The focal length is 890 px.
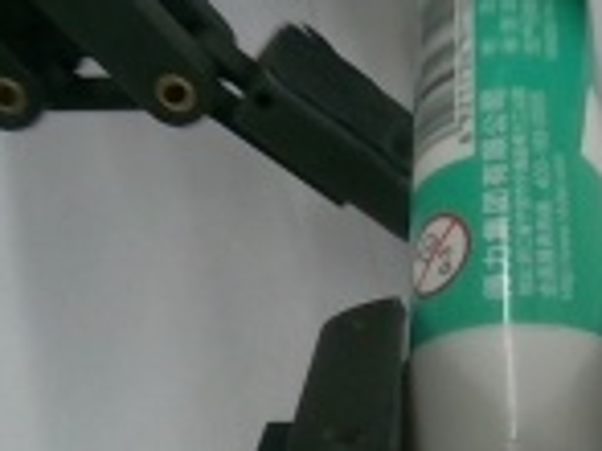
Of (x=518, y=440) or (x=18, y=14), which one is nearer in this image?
(x=518, y=440)

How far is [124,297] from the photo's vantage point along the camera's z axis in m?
0.190

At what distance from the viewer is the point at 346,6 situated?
0.631 ft

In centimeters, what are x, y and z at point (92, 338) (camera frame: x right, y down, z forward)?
(-4.2, 2.4, 19.0)

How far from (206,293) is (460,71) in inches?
4.09

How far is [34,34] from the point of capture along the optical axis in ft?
0.409

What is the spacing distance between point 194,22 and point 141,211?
0.081 metres

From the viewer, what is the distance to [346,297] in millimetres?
167

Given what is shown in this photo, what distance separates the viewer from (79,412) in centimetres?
18.5

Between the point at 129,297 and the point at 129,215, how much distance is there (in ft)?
0.061

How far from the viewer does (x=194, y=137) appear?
0.646 feet

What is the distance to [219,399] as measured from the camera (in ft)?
0.564

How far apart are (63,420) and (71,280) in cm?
3.0

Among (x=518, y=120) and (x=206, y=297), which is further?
(x=206, y=297)

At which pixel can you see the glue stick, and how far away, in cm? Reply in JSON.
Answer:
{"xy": [505, 243], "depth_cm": 7.8}

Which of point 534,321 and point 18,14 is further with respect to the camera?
point 18,14

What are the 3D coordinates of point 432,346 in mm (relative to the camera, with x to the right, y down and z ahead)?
(12, 11, 79)

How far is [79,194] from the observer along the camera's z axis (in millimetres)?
205
